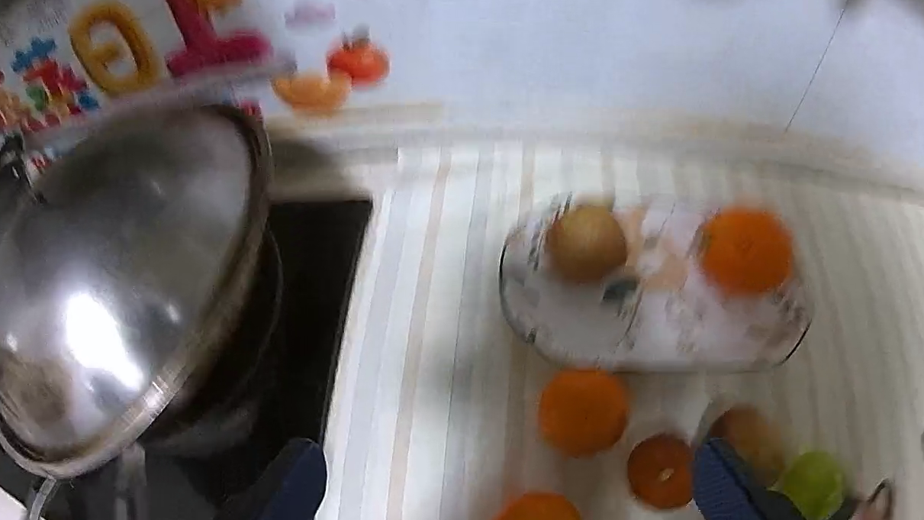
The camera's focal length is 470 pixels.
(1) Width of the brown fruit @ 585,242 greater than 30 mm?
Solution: yes
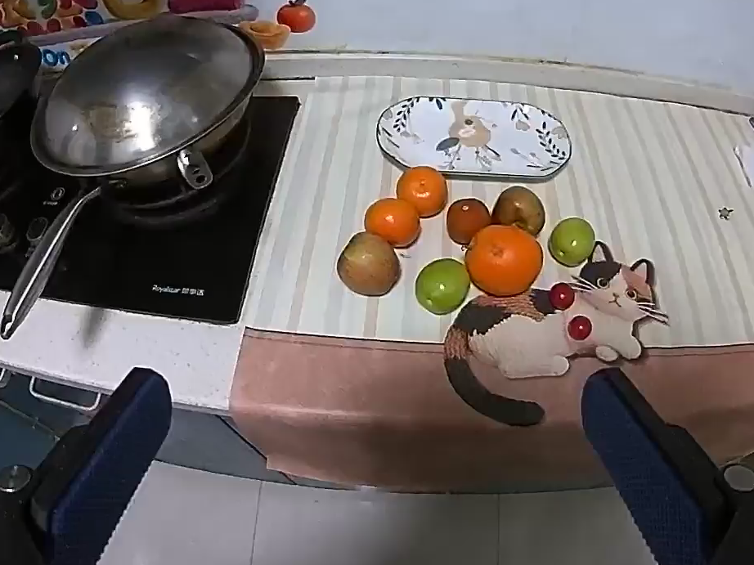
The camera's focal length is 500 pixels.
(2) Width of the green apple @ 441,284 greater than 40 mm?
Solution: yes
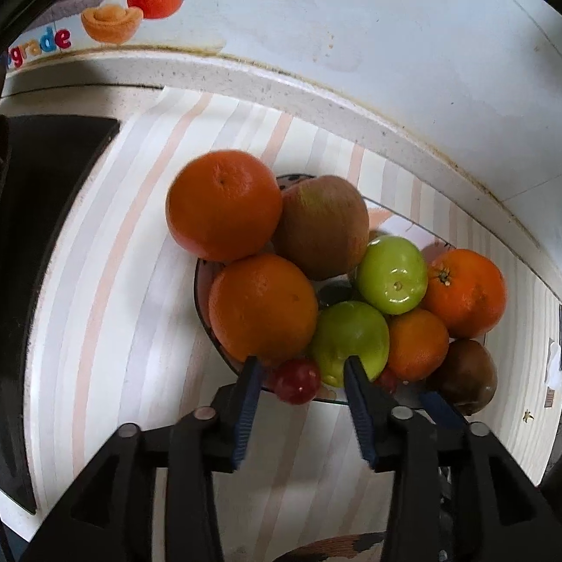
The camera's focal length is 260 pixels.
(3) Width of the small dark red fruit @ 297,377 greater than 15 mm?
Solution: yes
